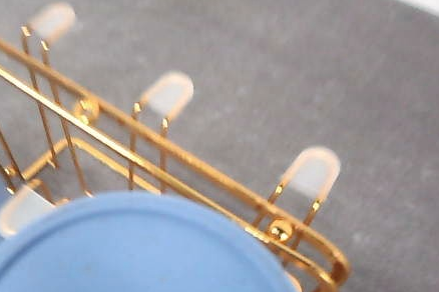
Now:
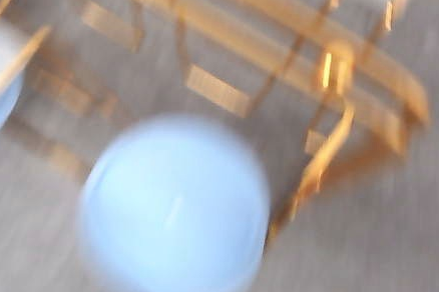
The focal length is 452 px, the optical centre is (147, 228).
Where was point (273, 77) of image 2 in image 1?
hidden
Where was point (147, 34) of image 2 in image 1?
hidden
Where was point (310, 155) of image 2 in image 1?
out of view
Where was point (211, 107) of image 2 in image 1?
hidden
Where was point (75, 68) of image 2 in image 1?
hidden
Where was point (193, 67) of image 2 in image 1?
hidden
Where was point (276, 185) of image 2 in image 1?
out of view
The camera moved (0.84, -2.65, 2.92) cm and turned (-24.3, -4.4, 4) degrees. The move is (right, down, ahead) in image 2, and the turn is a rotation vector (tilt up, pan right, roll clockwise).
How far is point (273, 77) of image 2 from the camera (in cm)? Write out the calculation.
In image 1: hidden, so can't triangulate
Depth ~ 27.7 cm
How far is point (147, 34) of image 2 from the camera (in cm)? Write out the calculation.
In image 1: hidden, so can't triangulate
Depth ~ 28.7 cm
